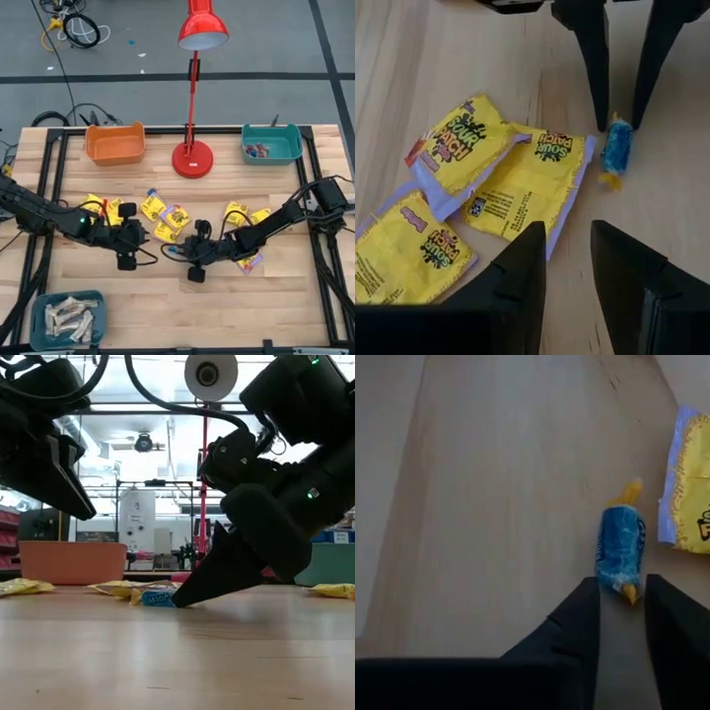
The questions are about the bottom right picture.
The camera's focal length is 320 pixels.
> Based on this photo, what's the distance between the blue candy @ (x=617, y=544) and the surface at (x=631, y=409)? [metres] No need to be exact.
0.09 metres.
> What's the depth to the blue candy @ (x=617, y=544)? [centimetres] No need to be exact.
11 centimetres.
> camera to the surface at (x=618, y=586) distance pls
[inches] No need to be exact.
4 inches.
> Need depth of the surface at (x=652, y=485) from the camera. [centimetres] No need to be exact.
13 centimetres.
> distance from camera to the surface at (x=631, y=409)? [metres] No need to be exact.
0.16 metres.
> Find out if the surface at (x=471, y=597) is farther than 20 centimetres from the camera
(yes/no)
No.
